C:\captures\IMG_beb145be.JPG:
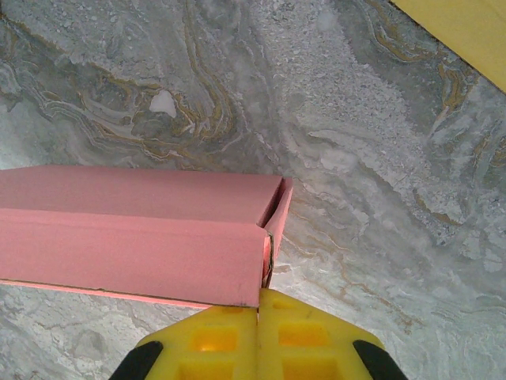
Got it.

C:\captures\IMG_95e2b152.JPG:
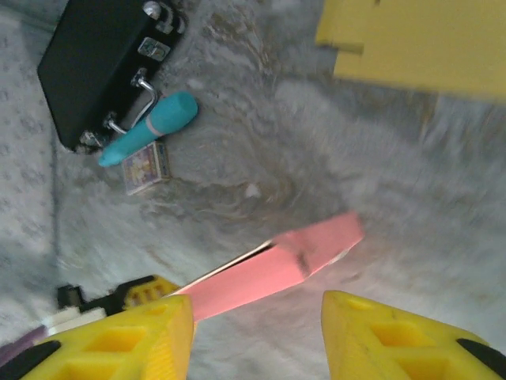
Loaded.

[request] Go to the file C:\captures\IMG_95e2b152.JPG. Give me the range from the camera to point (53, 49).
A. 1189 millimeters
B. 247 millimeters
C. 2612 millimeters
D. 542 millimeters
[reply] D. 542 millimeters
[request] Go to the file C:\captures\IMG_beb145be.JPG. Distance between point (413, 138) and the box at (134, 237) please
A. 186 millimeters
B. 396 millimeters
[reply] A. 186 millimeters
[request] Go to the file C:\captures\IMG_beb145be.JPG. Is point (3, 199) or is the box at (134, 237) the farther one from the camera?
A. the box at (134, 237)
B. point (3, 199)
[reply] B. point (3, 199)
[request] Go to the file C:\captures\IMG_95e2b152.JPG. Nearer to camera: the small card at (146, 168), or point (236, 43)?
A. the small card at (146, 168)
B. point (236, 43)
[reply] B. point (236, 43)
